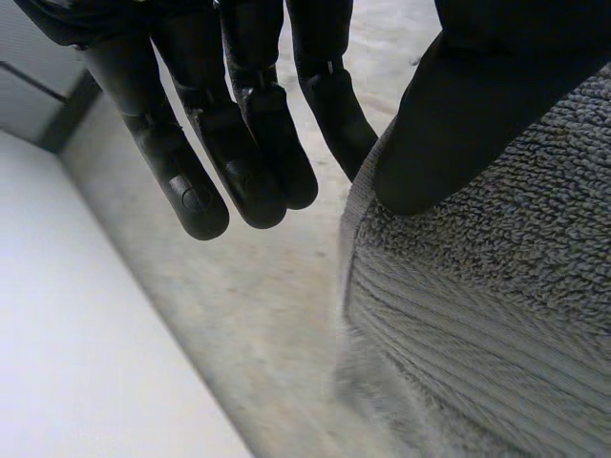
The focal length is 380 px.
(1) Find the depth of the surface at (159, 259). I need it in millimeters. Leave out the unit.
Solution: 791
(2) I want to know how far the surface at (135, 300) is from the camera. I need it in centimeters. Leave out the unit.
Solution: 72.9
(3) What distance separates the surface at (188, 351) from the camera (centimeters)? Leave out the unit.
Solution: 67.3
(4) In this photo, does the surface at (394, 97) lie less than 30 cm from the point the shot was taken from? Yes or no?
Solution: No
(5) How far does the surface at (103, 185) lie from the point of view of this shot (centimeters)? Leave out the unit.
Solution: 99.1
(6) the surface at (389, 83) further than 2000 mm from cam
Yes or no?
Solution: No
